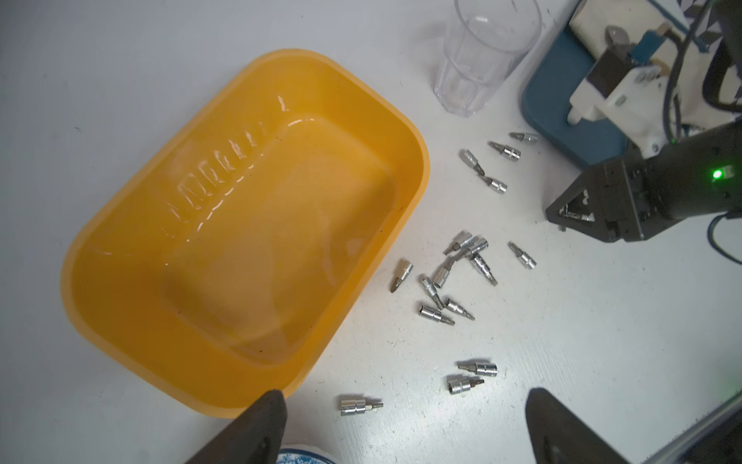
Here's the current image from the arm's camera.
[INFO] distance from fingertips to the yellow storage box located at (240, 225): 8 inches
